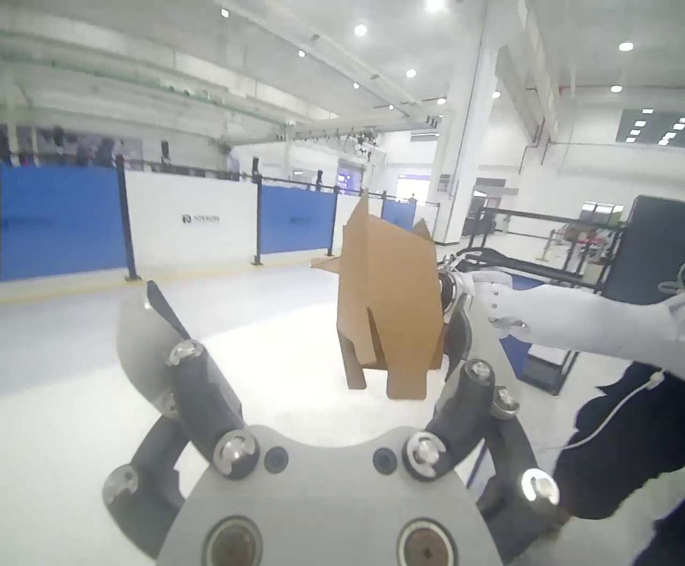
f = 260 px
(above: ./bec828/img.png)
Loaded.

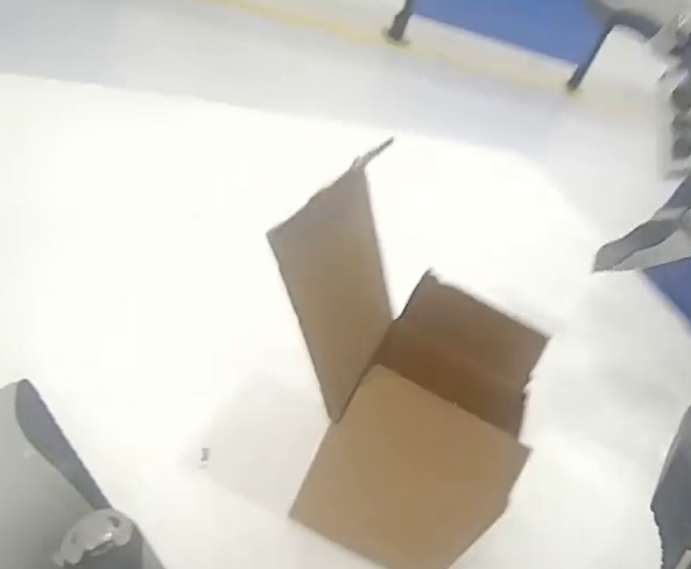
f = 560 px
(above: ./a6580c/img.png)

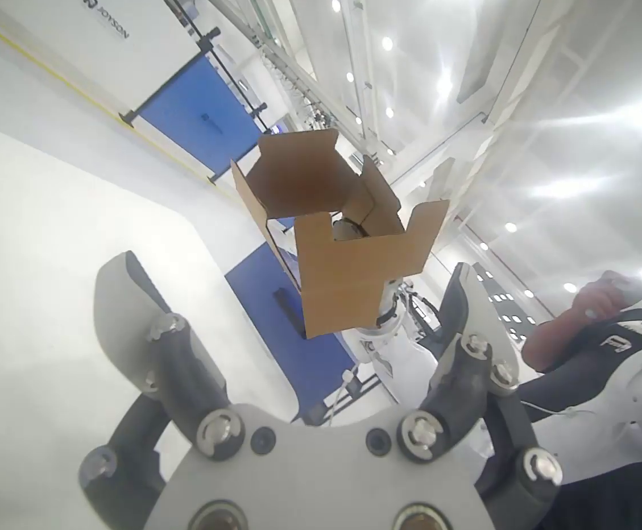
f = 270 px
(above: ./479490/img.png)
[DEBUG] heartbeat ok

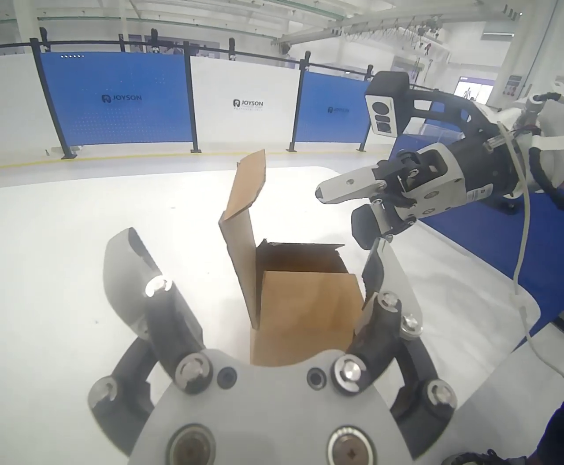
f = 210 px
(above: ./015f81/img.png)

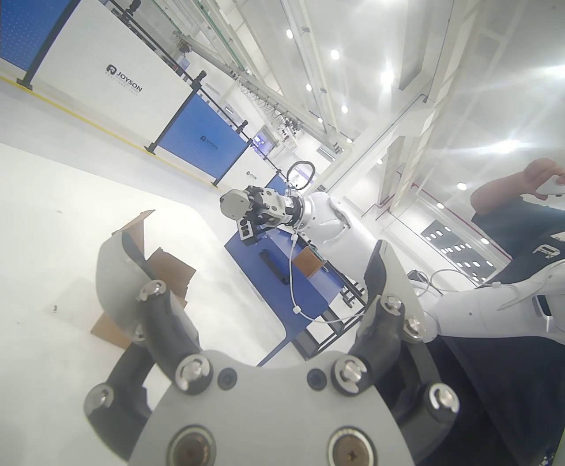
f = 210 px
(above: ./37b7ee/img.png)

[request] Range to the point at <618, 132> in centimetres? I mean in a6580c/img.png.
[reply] 370 cm.
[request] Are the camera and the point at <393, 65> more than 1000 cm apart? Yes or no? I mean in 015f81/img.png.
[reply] No.
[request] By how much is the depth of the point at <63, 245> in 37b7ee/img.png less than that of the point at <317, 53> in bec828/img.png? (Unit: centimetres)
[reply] 401 cm.
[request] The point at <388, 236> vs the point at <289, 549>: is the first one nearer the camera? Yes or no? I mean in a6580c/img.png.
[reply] No.
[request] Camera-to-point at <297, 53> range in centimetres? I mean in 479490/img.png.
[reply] 616 cm.
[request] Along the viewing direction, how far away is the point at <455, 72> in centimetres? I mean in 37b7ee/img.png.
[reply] 430 cm.
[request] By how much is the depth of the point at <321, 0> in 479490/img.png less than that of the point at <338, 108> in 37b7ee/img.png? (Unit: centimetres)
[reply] 140 cm.
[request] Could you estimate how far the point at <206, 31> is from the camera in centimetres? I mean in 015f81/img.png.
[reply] 397 cm.
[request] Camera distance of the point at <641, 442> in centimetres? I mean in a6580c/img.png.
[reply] 39 cm.
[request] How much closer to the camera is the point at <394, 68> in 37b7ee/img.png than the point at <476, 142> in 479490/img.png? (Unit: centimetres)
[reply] 104 cm.
